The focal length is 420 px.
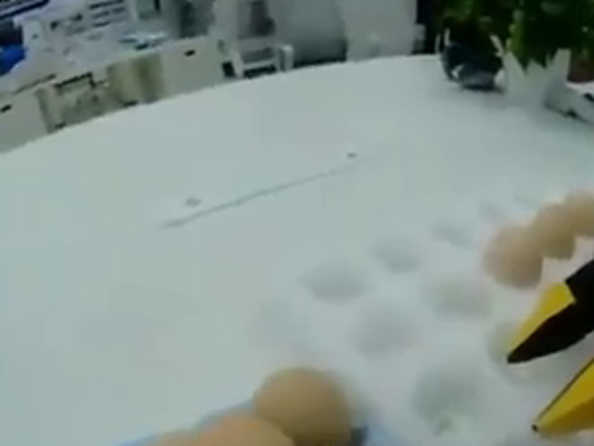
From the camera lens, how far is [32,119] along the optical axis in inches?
82.86

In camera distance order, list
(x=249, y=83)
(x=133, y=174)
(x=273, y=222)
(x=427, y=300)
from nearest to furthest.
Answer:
(x=427, y=300) → (x=273, y=222) → (x=133, y=174) → (x=249, y=83)

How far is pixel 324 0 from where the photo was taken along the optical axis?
254.2 centimetres

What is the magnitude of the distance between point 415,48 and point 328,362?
268.6cm

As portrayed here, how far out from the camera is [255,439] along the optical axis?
0.341 ft

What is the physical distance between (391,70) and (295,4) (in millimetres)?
1819

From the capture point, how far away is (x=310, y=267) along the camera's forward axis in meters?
0.267

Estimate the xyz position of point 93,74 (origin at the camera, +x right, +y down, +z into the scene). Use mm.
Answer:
(-1349, -1062, 2512)

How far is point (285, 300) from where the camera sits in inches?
9.48

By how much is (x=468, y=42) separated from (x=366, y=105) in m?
0.356

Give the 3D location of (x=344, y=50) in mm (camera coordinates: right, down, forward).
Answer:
(347, -1155, 2642)

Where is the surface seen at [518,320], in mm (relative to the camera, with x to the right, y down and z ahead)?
(127, 51, 210)

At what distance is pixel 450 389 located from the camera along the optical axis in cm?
17.6

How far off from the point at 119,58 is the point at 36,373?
9.039 ft

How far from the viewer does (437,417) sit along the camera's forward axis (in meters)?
0.163

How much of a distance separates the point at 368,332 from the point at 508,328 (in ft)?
0.266

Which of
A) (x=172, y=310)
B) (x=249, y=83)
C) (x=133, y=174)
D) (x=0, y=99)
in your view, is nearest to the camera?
(x=172, y=310)

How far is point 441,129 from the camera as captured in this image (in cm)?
59.4

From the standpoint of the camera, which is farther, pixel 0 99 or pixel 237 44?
pixel 237 44

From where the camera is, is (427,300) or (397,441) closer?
(397,441)

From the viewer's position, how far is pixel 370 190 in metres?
0.428

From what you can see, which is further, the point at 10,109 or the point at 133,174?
the point at 10,109

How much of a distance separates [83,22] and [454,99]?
4.443 m
